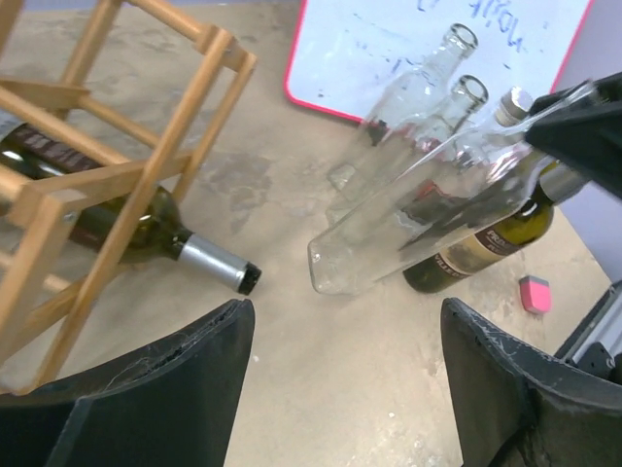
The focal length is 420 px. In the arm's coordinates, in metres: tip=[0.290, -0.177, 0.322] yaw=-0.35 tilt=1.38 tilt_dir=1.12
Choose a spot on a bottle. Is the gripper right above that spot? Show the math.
Bottle: pixel (5, 138)
Where the gripper would land: (213, 414)
Gap right in the image ≈ -0.191 m
Gap up in the image ≈ 0.159 m
Image right, in the arm's axes = (cos(yaw), sin(yaw)) = (cos(-0.35), sin(-0.35)) = (0.939, -0.343)
Image up, in the arm's axes = (-sin(yaw), cos(yaw)) = (0.343, 0.939)
Move = gap right · image right + gap up · image up = -0.191 · (0.939, -0.343) + 0.159 · (0.343, 0.939) = (-0.125, 0.215) m
New position = tip + move = (0.290, -0.177) + (-0.125, 0.215) = (0.165, 0.038) m
Distance to move = √((-0.125)² + 0.215²) = 0.249 m
Lined up (within 0.02 m)? 0.249 ≥ 0.02, so no
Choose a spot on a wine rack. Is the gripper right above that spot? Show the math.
Wine rack: pixel (48, 201)
Where the gripper would land: (213, 414)
Gap right in the image ≈ -0.115 m
Gap up in the image ≈ 0.053 m
Image right, in the arm's axes = (cos(yaw), sin(yaw)) = (cos(-0.35), sin(-0.35)) = (0.939, -0.343)
Image up, in the arm's axes = (-sin(yaw), cos(yaw)) = (0.343, 0.939)
Move = gap right · image right + gap up · image up = -0.115 · (0.939, -0.343) + 0.053 · (0.343, 0.939) = (-0.090, 0.089) m
New position = tip + move = (0.290, -0.177) + (-0.090, 0.089) = (0.200, -0.088) m
Distance to move = √((-0.090)² + 0.089²) = 0.127 m
Lined up (within 0.02 m)? 0.127 ≥ 0.02, so no
